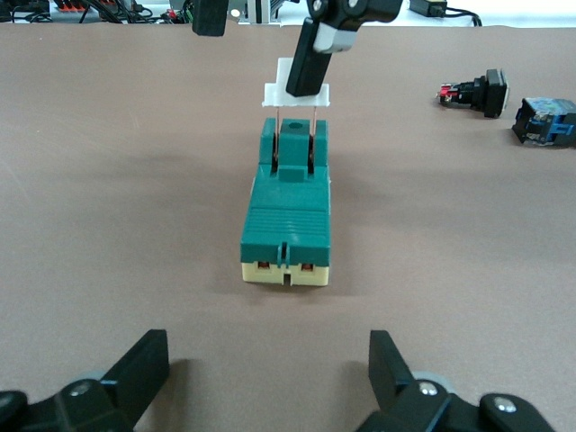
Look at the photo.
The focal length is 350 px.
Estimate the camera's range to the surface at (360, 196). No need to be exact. 0.24 m
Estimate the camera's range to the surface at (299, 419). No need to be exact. 0.13 m
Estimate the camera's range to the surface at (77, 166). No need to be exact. 0.27 m
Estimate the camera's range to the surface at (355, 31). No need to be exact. 0.18 m
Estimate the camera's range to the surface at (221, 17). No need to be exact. 0.23 m
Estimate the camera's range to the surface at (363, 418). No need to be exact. 0.13 m
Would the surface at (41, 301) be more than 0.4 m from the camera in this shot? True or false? false
